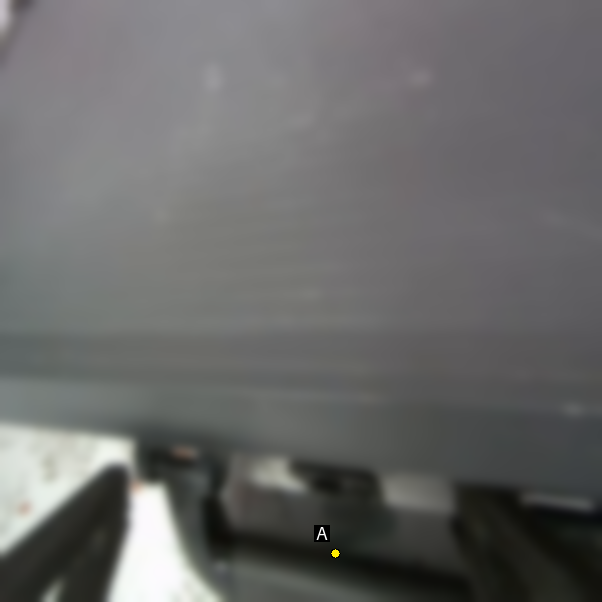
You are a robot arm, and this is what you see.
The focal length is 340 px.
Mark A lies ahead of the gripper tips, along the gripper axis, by 0.9cm.
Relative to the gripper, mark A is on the right.
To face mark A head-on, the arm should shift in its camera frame down.
